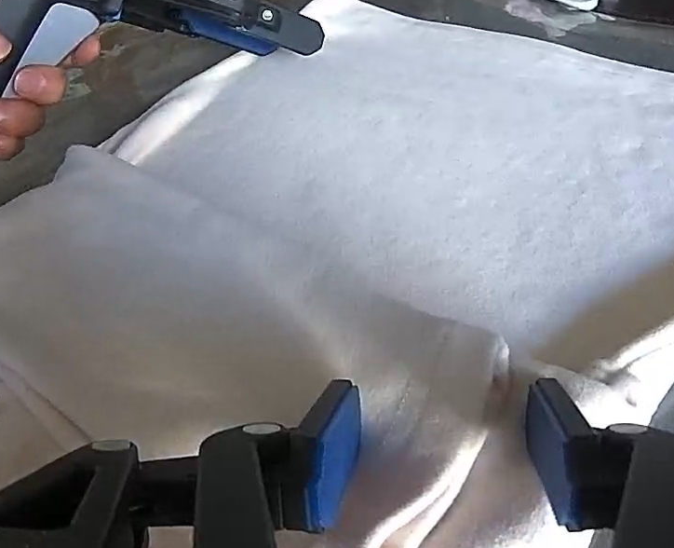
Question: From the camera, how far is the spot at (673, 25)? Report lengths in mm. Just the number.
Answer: 355

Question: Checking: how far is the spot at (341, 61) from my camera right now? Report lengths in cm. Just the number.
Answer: 34.1

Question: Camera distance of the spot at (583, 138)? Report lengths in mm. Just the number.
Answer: 260

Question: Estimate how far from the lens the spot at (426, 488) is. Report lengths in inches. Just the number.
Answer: 5.3

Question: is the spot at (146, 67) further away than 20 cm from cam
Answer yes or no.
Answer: yes

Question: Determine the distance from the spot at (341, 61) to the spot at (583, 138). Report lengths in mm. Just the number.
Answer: 138

